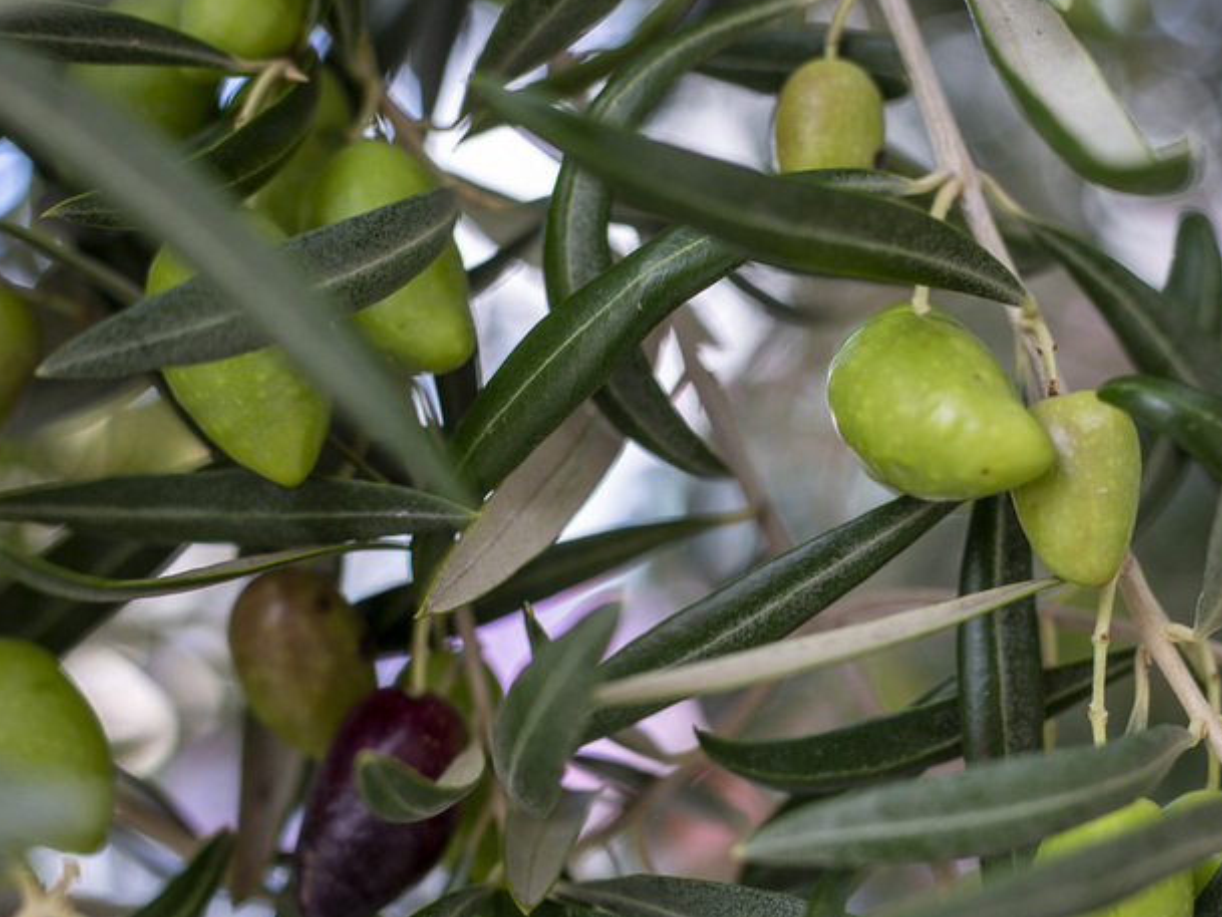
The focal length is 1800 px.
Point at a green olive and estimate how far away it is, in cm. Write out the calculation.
Pixel: (249, 394)
Edges: (159, 251), (301, 480)
Span in the image = √((301 − 159)² + (480 − 251)²) = 269 px
True span ≈ 2.3 cm
Depth = focal length × true span / span in the image = 1800 × 2.3 / 269 = 15.4 cm
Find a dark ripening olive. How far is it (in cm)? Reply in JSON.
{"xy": [354, 831], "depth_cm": 16.6}
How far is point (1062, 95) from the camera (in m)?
0.15
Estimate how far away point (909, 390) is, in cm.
13.8
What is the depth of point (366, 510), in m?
0.16
